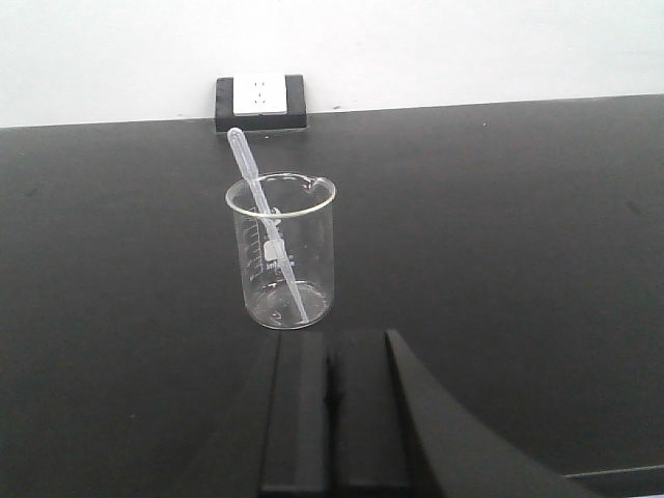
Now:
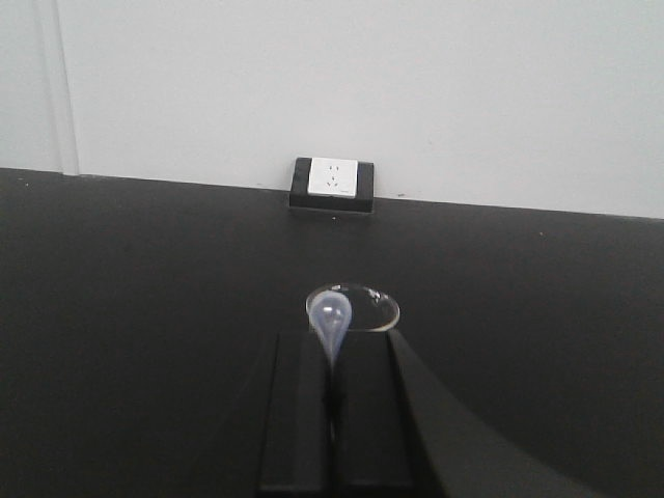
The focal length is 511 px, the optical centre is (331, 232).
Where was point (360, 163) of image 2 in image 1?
[287, 76]
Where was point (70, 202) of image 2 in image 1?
out of view
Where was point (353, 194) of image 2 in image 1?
[284, 110]
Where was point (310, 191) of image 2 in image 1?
[236, 112]
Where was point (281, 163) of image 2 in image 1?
[200, 87]
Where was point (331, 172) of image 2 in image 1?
[257, 89]
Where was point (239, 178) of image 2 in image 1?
[156, 111]
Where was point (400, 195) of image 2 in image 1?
[336, 108]
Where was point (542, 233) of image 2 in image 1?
[485, 125]
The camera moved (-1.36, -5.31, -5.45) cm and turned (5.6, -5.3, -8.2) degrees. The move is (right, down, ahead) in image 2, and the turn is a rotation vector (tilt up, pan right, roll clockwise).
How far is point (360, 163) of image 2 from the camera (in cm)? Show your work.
In image 1: (287, 76)
Lens distortion: small
Corrected for the turn = (287, 76) rotated by (-5.6, 5.3, 8.2) degrees = (353, 128)
Shift in y = 128 - 163 = -35 px
Pixels from centre = 128 - 232 = -104 px
Depth = (focal length · move down - pixels from centre · move ahead) / shift = (511 · (-5.31) - (-104) · (-5.45)) / (-35) = (-2713.41 - 566.8) / (-35) = -3280.21 / (-35) = 93.7 cm
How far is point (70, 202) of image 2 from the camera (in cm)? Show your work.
In image 1: out of view, so can't triangulate
Depth ≈ 85.0 cm
